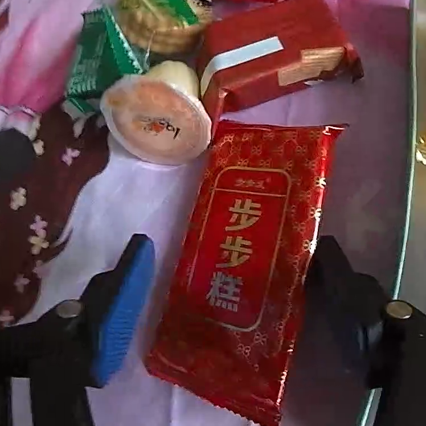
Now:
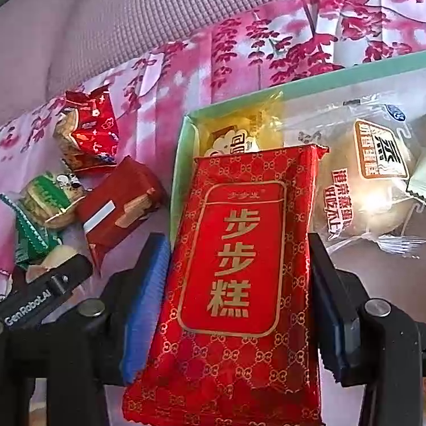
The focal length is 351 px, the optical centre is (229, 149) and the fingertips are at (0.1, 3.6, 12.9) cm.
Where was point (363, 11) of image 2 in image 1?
out of view
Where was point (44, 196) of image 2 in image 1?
out of view
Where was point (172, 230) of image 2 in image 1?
[420, 106]
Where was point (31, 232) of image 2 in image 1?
[119, 43]
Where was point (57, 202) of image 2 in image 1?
[176, 11]
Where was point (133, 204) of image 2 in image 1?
[318, 55]
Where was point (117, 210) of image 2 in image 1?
[284, 53]
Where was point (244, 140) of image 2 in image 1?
out of view
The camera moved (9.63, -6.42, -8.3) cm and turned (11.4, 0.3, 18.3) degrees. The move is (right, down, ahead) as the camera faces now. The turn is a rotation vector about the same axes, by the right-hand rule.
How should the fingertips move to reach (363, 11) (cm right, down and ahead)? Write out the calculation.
In image 1: out of view, so can't triangulate
Depth ≈ 26.8 cm
Right of the camera ≈ 11.4 cm
Down from the camera ≈ -11.8 cm
Offset = (right, down, depth) − fingertips = (11.4, -11.8, 26.8) − (0.1, 3.6, 12.9) = (11.3, -15.4, 13.9) cm
Would closing now pinch that exact spot? no
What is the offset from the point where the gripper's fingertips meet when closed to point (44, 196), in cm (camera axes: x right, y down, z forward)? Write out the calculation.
In image 1: out of view, so can't triangulate
Depth ≈ 25.3 cm
Right of the camera ≈ -15.0 cm
Down from the camera ≈ 3.8 cm
Offset = (right, down, depth) − fingertips = (-15.0, 3.8, 25.3) − (0.1, 3.6, 12.9) = (-15.1, 0.2, 12.4) cm
Would closing now pinch that exact spot? no
